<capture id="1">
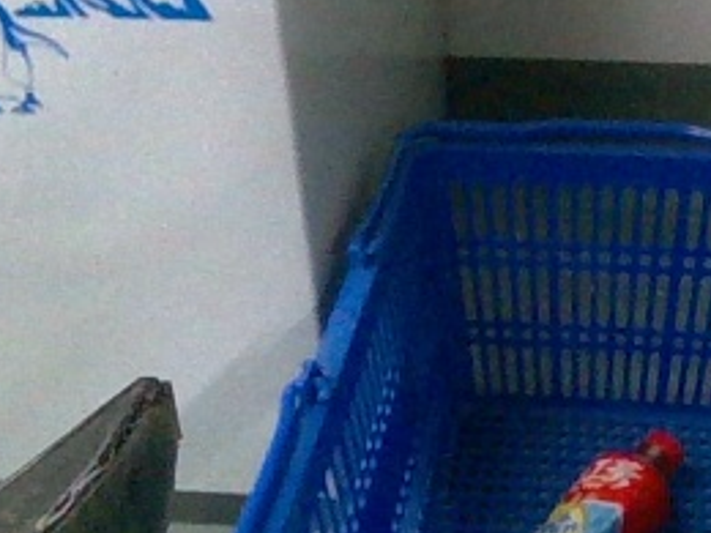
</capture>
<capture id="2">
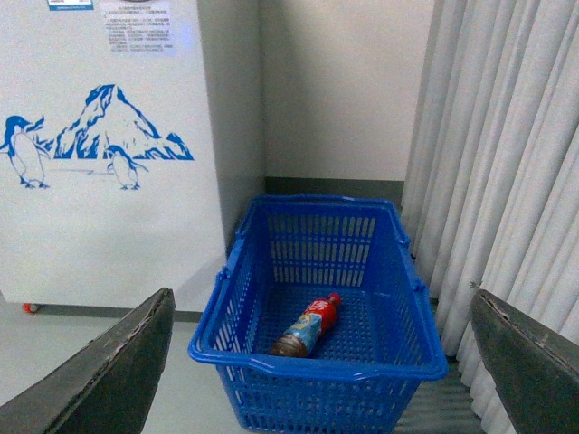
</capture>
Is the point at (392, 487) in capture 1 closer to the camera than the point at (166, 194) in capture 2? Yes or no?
no
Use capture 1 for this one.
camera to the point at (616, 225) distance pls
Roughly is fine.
78 centimeters
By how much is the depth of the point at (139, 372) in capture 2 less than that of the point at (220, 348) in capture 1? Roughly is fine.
59 centimeters
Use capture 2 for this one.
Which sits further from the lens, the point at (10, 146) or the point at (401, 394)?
the point at (10, 146)
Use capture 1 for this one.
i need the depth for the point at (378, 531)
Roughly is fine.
68 centimeters
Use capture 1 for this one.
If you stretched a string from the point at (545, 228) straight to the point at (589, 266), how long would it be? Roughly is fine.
5 centimeters
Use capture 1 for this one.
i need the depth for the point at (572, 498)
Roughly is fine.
74 centimeters
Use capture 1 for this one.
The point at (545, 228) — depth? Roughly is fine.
79 centimeters
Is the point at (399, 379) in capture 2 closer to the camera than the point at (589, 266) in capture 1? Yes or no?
yes
